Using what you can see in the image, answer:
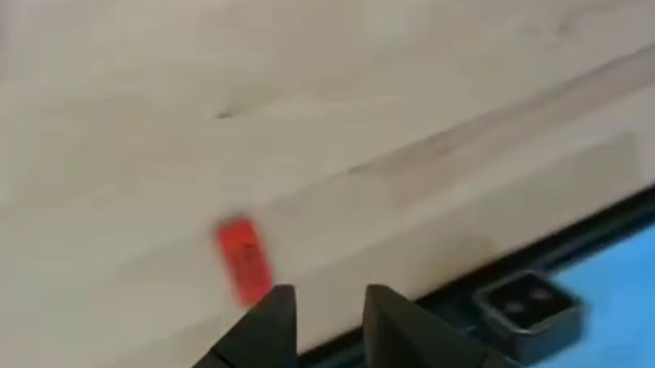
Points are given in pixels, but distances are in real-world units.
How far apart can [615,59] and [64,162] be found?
31.7 centimetres

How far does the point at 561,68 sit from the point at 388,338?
0.932 ft

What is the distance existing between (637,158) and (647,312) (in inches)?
65.13

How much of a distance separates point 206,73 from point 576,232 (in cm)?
26.3

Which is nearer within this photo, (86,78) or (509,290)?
(86,78)

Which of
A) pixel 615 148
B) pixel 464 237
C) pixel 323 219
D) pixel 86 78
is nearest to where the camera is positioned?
pixel 86 78

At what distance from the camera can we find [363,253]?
300 millimetres

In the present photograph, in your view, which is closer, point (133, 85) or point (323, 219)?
point (133, 85)

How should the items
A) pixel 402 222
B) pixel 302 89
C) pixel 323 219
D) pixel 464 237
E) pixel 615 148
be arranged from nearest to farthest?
pixel 302 89 → pixel 323 219 → pixel 402 222 → pixel 464 237 → pixel 615 148

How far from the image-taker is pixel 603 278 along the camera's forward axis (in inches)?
63.50

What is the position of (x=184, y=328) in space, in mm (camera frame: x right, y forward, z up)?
(-76, 267, -76)

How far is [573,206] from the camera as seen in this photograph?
1.166ft

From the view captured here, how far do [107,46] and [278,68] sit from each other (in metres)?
0.078

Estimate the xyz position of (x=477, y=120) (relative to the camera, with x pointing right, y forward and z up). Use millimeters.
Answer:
(83, 308, 35)

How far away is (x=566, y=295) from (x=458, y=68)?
0.141 meters

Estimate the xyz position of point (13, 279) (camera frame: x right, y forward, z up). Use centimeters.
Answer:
(-14.5, 22.7, -4.4)

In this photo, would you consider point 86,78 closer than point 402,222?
Yes

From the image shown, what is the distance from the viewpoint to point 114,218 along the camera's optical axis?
0.239 metres

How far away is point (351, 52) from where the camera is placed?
0.268 m

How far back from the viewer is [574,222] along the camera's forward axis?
36.1 cm

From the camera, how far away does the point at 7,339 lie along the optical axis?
0.232 metres

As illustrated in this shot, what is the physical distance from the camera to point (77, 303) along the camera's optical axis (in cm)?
24.1

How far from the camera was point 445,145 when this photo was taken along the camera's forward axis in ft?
0.996
